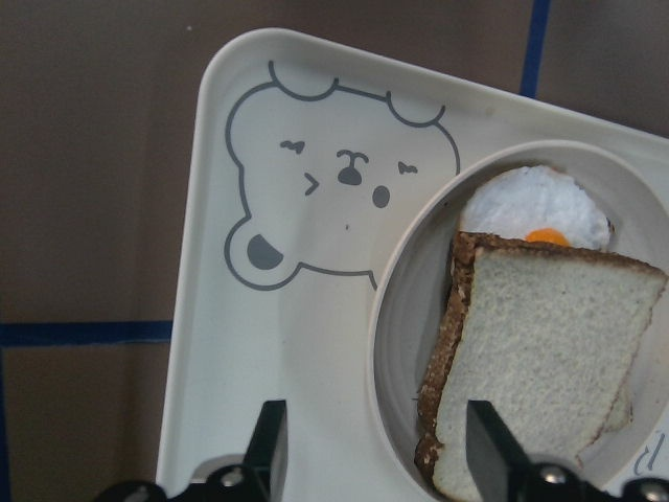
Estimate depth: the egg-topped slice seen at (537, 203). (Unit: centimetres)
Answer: 24.2 cm
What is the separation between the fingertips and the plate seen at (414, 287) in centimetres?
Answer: 9.8 cm
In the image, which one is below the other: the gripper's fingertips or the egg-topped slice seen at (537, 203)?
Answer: the gripper's fingertips
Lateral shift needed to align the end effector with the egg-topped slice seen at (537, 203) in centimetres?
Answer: 8.7 cm to the right
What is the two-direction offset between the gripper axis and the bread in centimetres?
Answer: 8.3 cm to the right / 1.9 cm up
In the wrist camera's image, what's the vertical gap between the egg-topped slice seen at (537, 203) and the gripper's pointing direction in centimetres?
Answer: 7.2 cm up
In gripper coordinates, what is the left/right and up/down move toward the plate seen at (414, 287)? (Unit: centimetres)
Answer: 2.6 cm to the right / 3.0 cm up
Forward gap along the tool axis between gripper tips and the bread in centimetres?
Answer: 6.6 cm
